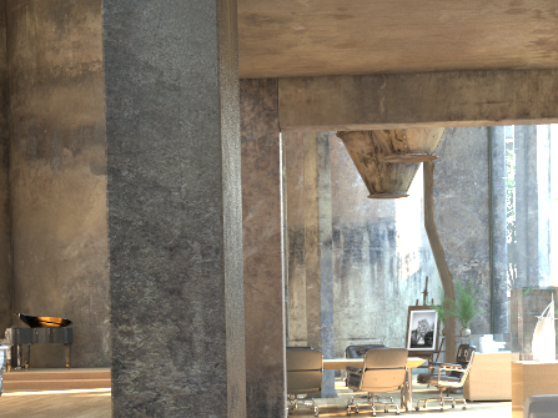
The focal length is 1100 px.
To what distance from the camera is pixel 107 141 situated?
167 inches

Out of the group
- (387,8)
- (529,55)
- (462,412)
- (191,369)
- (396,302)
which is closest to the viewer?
(191,369)

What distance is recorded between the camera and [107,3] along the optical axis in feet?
14.1

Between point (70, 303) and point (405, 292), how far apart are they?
781cm

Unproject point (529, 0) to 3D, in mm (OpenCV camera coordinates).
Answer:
(2092, -1716, 9529)

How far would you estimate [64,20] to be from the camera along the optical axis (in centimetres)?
2615

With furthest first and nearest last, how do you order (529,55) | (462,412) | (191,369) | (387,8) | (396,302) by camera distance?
(396,302) > (462,412) > (529,55) > (387,8) > (191,369)

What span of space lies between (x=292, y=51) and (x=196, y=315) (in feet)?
23.4

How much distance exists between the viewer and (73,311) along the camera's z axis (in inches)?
1000

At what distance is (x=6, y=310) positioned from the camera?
27.0 m

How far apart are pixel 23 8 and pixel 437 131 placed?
45.3 feet

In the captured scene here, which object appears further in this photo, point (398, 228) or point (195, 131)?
point (398, 228)

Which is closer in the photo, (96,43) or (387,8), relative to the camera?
(387,8)

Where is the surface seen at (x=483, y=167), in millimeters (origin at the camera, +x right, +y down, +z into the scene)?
(3366, -654, 18386)

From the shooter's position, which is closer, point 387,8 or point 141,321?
point 141,321

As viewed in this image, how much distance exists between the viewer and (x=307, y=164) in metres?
18.2

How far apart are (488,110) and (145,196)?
27.2 ft

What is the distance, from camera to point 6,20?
91.0 ft

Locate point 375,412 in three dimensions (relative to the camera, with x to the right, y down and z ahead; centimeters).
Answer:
(129, 272, 1453)

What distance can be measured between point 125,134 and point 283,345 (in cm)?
781

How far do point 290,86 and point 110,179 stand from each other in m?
7.97

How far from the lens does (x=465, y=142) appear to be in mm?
18437

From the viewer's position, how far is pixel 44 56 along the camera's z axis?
26.3m
